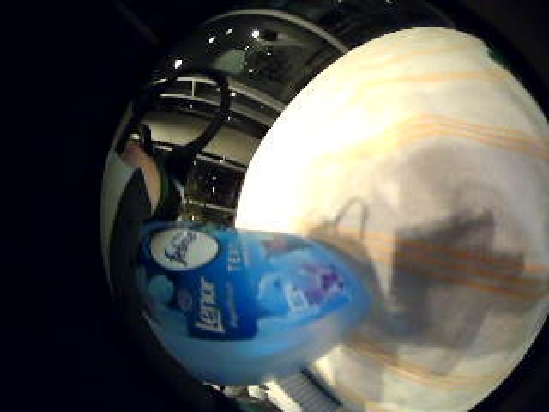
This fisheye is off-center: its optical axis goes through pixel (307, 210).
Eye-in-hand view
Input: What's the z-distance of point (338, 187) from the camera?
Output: 11 centimetres, roughly.
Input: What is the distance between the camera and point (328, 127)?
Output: About 14 centimetres.
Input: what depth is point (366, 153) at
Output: Estimated at 9 centimetres.
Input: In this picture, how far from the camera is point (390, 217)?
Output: It's roughly 7 centimetres from the lens.
